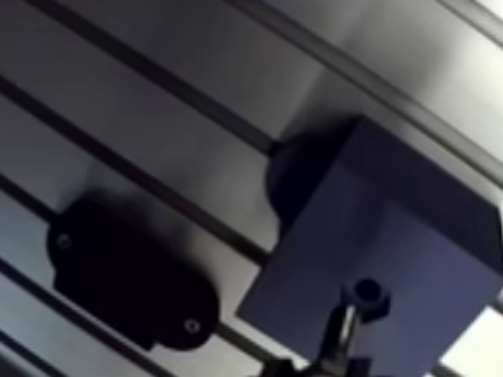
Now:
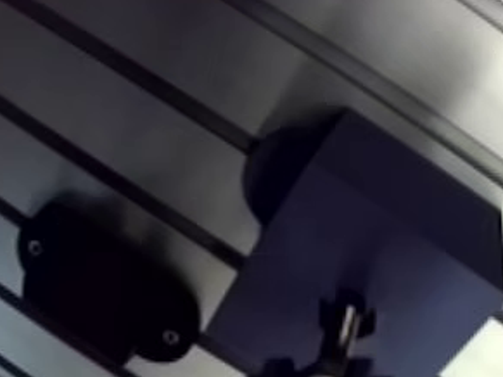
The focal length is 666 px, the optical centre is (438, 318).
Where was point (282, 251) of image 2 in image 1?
[303, 247]
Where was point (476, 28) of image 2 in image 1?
[475, 42]
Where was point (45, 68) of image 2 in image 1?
[78, 73]
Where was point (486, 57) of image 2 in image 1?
[485, 70]
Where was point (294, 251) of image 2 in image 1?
[319, 241]
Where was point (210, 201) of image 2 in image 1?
[232, 199]
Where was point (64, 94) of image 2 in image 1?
[96, 98]
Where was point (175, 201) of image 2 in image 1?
[199, 199]
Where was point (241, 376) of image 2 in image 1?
[256, 363]
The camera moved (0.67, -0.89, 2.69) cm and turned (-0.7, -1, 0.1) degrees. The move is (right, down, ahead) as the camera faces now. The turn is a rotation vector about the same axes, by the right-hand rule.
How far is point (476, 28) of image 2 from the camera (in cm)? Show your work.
Match in image 1: (475, 42)
Lens distortion: too large to triangulate
Depth ≈ 22.7 cm
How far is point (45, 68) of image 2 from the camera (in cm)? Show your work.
Match in image 1: (78, 73)
Lens distortion: too large to triangulate
Depth ≈ 23.8 cm
